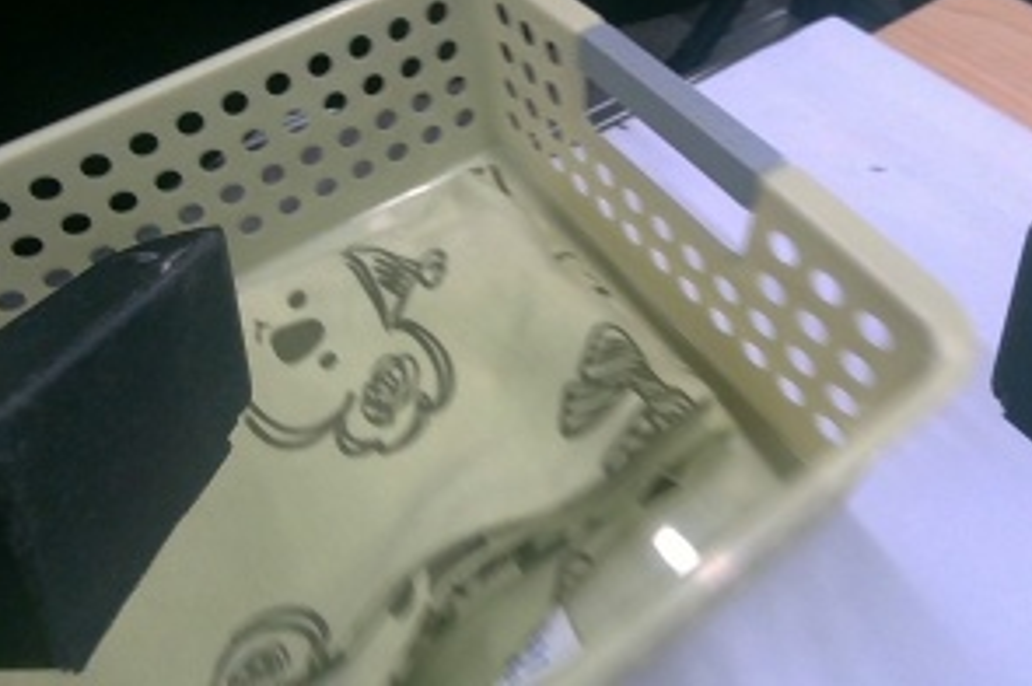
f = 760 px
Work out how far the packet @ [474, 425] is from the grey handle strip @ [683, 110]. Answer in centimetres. Approximately 10.2 cm
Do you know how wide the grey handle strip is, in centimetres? Approximately 1.5 cm
